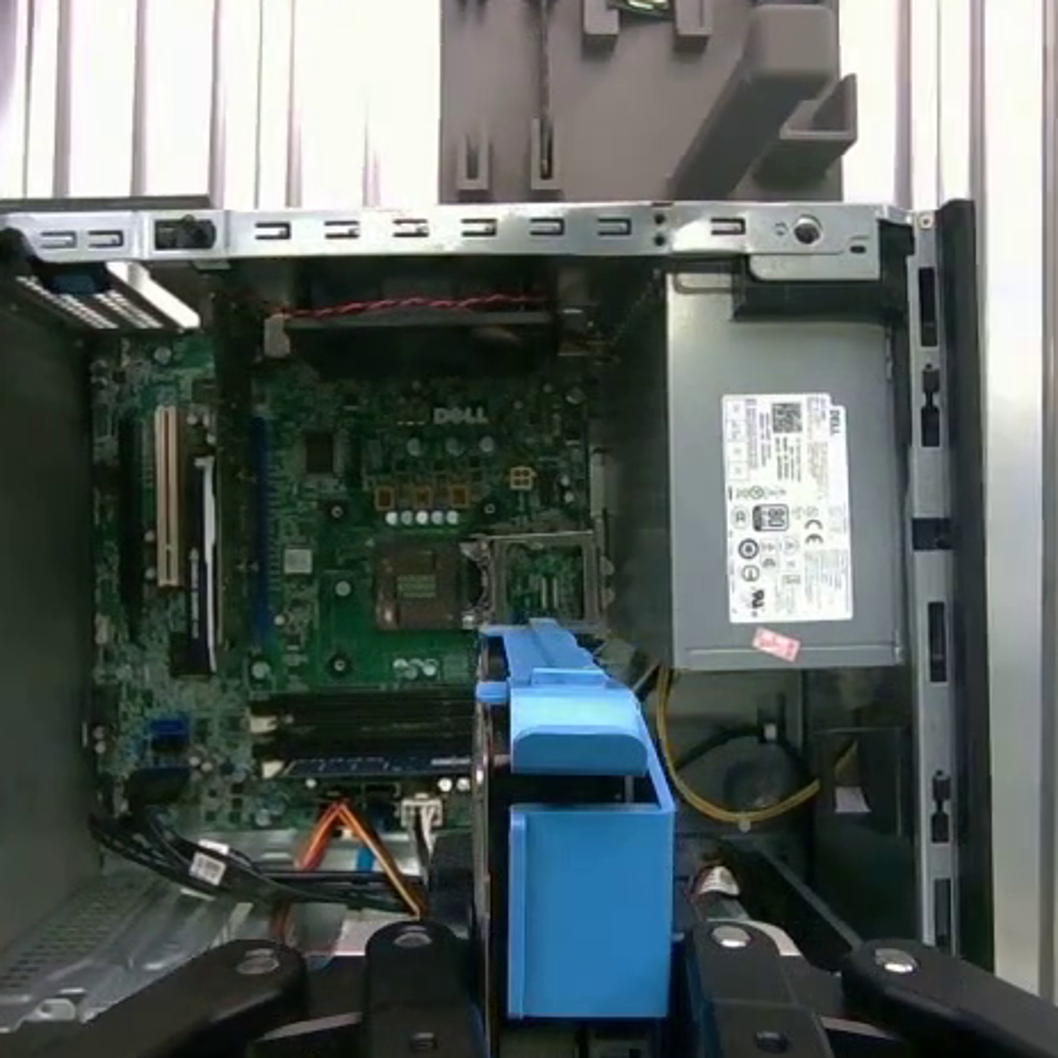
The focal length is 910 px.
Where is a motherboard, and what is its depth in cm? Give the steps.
Position in the image: (311, 532)
Endpoints: (96, 581), (600, 581)
Apparent size = 600 - 96 = 504 px
True size ≈ 24.4 cm
Depth = focal length * true size / apparent size = 910 * 24.4 / 504 = 44.1 cm
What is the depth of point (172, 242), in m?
0.290
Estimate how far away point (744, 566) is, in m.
0.307
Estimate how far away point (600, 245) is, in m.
0.296
